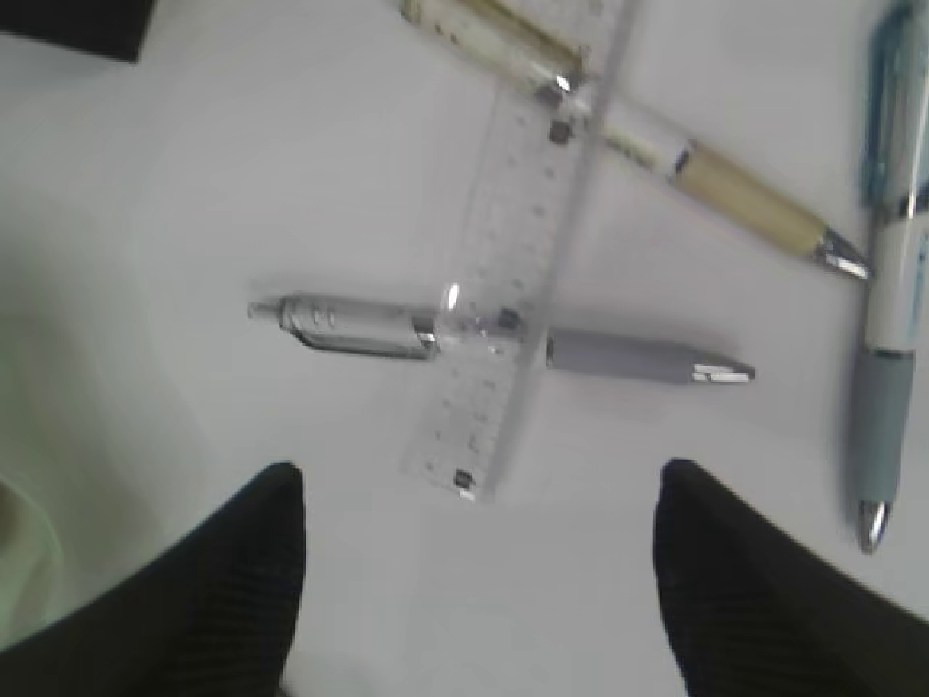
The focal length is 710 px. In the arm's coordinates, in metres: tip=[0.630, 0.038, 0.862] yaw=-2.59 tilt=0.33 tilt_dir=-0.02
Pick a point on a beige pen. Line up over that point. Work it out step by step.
Beige pen: pixel (735, 196)
Going straight down, the gripper lands at: (563, 374)
Offset right in the image ≈ 0.044 m
Offset up in the image ≈ 0.052 m
Image right, in the arm's axes = (cos(yaw), sin(yaw)) = (cos(-2.59), sin(-2.59)) = (-0.852, -0.524)
Image up, in the arm's axes = (-sin(yaw), cos(yaw)) = (0.524, -0.852)
Move = offset right × image right + offset up × image up = 0.044 × (-0.852, -0.524) + 0.052 × (0.524, -0.852) = (-0.010, -0.067) m
New position = tip + move = (0.630, 0.038) + (-0.010, -0.067) = (0.620, -0.029) m
Distance to move = √((-0.010)² + (-0.067)²) = 0.068 m
Lined up before moving (within 0.02 m)? 0.068 ≥ 0.02, so no
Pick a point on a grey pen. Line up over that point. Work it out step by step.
Grey pen: pixel (624, 355)
Going straight down, the gripper lands at: (563, 374)
Offset right in the image ≈ 0.018 m
Offset up in the image ≈ 0.009 m
Image right, in the arm's axes = (cos(yaw), sin(yaw)) = (cos(-2.59), sin(-2.59)) = (-0.852, -0.524)
Image up, in the arm's axes = (-sin(yaw), cos(yaw)) = (0.524, -0.852)
Move = offset right × image right + offset up × image up = 0.018 × (-0.852, -0.524) + 0.009 × (0.524, -0.852) = (-0.011, -0.017) m
New position = tip + move = (0.630, 0.038) + (-0.011, -0.017) = (0.619, 0.021) m
Distance to move = √((-0.011)² + (-0.017)²) = 0.02025 m
Lined up before moving (within 0.02 m)? 0.02025 ≥ 0.02, so no
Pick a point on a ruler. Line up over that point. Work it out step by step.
Ruler: pixel (514, 247)
Going straight down, the gripper lands at: (563, 374)
Offset right in the image ≈ -0.015 m
Offset up in the image ≈ 0.037 m
Image right, in the arm's axes = (cos(yaw), sin(yaw)) = (cos(-2.59), sin(-2.59)) = (-0.852, -0.524)
Image up, in the arm's axes = (-sin(yaw), cos(yaw)) = (0.524, -0.852)
Move = offset right × image right + offset up × image up = -0.015 × (-0.852, -0.524) + 0.037 × (0.524, -0.852) = (0.032, -0.024) m
New position = tip + move = (0.630, 0.038) + (0.032, -0.024) = (0.662, 0.014) m
Distance to move = √(0.032² + (-0.024)²) = 0.040 m
Lined up before moving (within 0.02 m)? 0.040 ≥ 0.02, so no
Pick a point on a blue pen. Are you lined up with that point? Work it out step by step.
Blue pen: pixel (889, 333)
Going straight down, the gripper lands at: (563, 374)
Offset right in the image ≈ 0.081 m
Offset up in the image ≈ 0.018 m
Image right, in the arm's axes = (cos(yaw), sin(yaw)) = (cos(-2.59), sin(-2.59)) = (-0.852, -0.524)
Image up, in the arm's axes = (-sin(yaw), cos(yaw)) = (0.524, -0.852)
Move = offset right × image right + offset up × image up = 0.081 × (-0.852, -0.524) + 0.018 × (0.524, -0.852) = (-0.060, -0.058) m
New position = tip + move = (0.630, 0.038) + (-0.060, -0.058) = (0.570, -0.020) m
Distance to move = √((-0.060)² + (-0.058)²) = 0.083 m
Lined up (within 0.02 m)? 0.083 ≥ 0.02, so no
